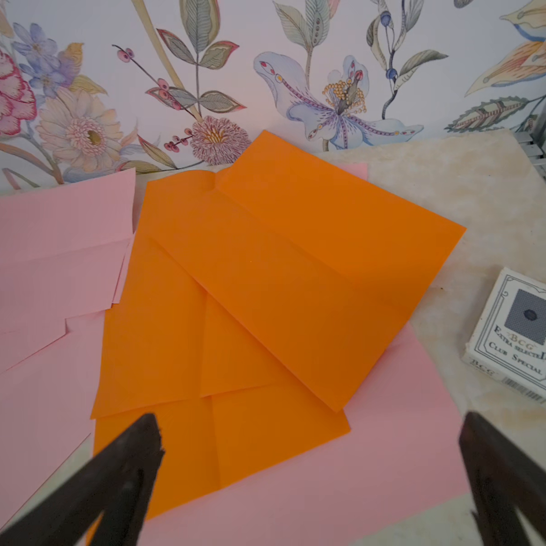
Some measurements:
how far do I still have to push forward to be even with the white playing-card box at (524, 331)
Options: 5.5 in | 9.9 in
5.5 in

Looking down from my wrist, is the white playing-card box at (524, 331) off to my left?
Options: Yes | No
No

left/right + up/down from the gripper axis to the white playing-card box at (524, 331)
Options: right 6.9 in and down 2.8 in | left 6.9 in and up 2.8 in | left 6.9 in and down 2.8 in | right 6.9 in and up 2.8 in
right 6.9 in and down 2.8 in

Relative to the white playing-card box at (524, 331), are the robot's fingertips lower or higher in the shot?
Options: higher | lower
lower

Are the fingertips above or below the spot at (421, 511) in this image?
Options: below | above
above

